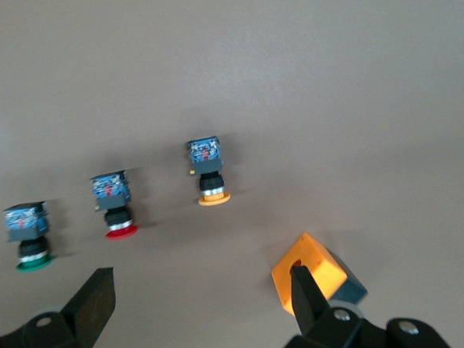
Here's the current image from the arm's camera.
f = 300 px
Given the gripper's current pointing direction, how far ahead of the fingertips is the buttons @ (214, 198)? 197 mm
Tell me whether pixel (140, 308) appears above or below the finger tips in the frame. below
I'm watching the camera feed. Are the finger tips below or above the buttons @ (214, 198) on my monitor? below
